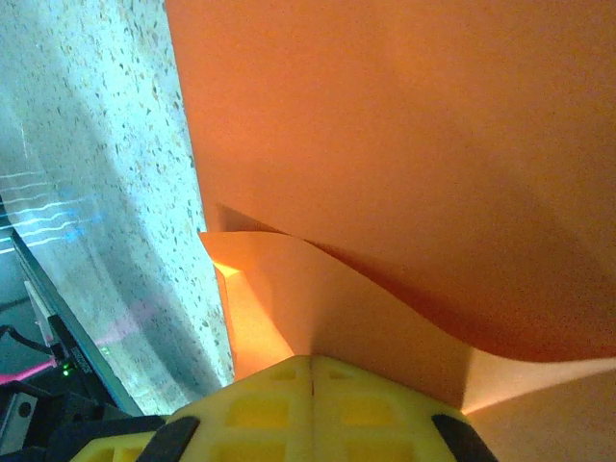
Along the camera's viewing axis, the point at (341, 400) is 6.9 cm out.
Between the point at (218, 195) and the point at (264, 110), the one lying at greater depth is the point at (218, 195).
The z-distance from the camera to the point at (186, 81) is 9.8 cm.
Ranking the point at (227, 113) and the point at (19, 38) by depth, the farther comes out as the point at (19, 38).
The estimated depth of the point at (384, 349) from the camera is 7.5 cm.
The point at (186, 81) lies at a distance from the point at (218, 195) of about 3.1 cm.
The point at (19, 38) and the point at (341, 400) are 25.1 cm apart.
